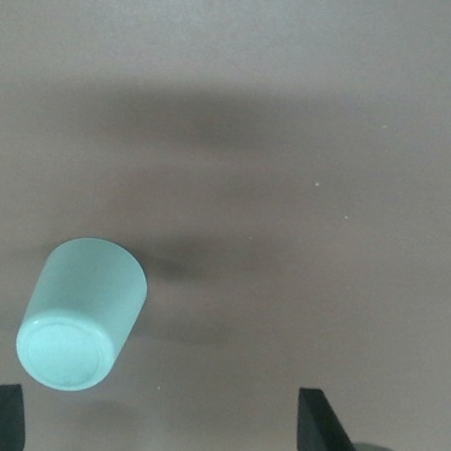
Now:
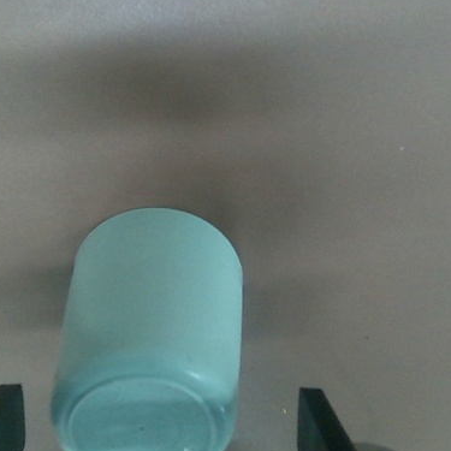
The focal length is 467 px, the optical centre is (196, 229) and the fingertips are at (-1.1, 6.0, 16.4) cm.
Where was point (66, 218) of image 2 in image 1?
[48, 231]
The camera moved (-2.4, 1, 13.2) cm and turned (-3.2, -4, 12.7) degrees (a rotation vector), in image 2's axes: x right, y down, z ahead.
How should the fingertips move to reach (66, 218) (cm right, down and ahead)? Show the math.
In image 1: (48, 231)
Lens distortion: small
With the camera's turn undone = (48, 231) rotated by (3.2, 4, -12.7) degrees = (84, 234)
Disparity in x = 84 - 66 = 18 px
Pixels from centre = 84 - 196 = -112 px
Depth = (focal length × move right - pixels from centre × move ahead) / disparity = (467 × (-2.4) - (-112) × 13.2) / 18 = (-1120.8 - (-1478.4)) / 18 = 357.6 / 18 = 19.9 cm
Right of the camera = (x - centre x) × depth / focal length = (66 - 196) × 19.9 / 467 = -5.5 cm
Down from the camera = (y - centre y) × depth / focal length = (218 - 229) × 19.9 / 467 = -0.5 cm
Offset = (right, down, depth) - fingertips = (-5.5, -0.5, 19.9) - (-1.1, 6.0, 16.4) = (-4.4, -6.5, 3.5) cm
Between the fingers? no
